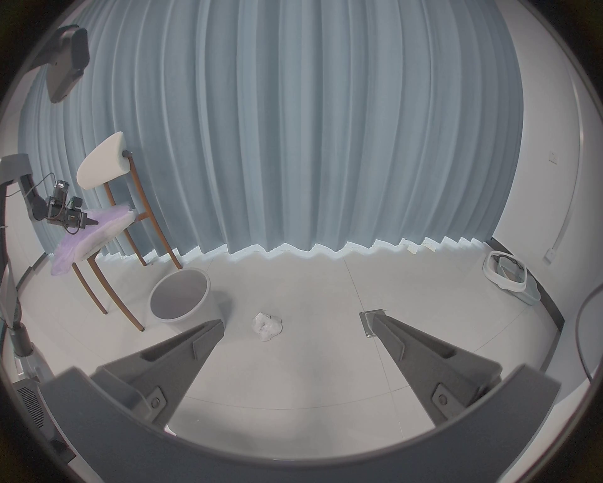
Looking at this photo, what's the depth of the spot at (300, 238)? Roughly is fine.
roughly 36 inches
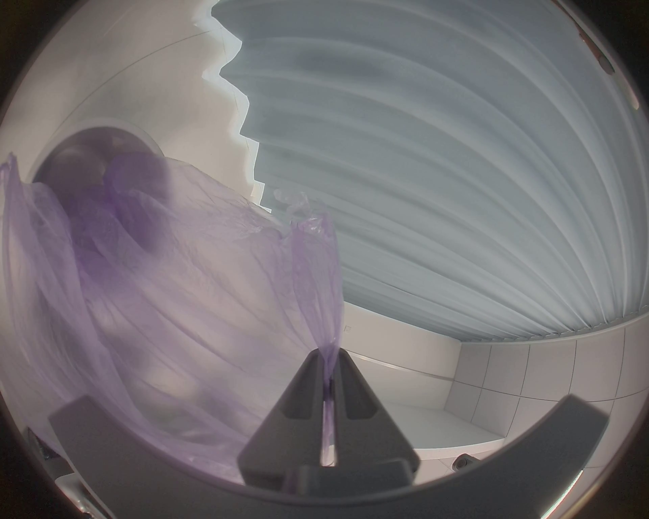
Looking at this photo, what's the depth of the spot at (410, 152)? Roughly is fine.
roughly 16 inches
